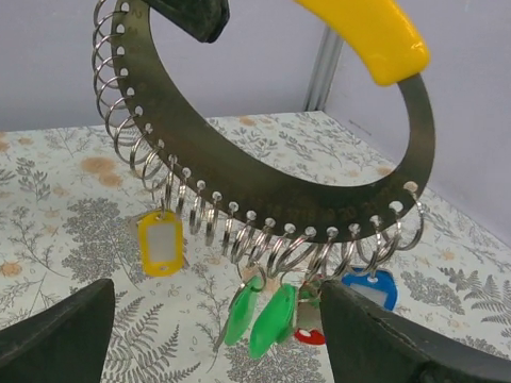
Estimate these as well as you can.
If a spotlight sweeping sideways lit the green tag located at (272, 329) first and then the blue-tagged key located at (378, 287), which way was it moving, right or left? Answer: right
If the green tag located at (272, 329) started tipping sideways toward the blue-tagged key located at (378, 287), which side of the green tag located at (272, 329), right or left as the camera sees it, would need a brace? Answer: right
